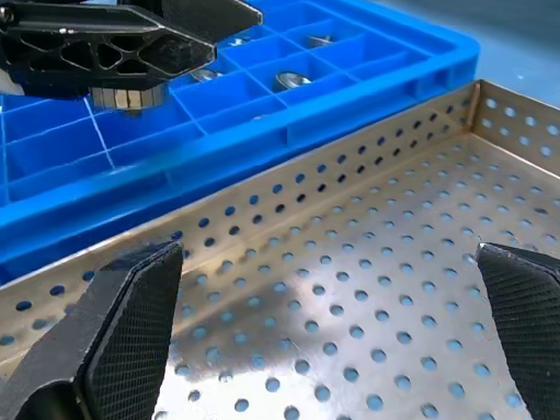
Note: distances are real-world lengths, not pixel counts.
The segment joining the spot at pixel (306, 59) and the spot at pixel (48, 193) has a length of 0.22 m.
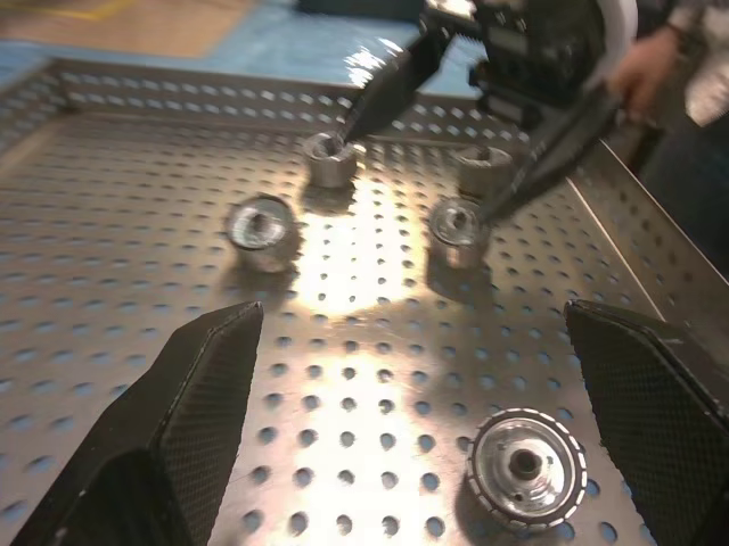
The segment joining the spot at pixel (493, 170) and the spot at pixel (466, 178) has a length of 0.02 m.
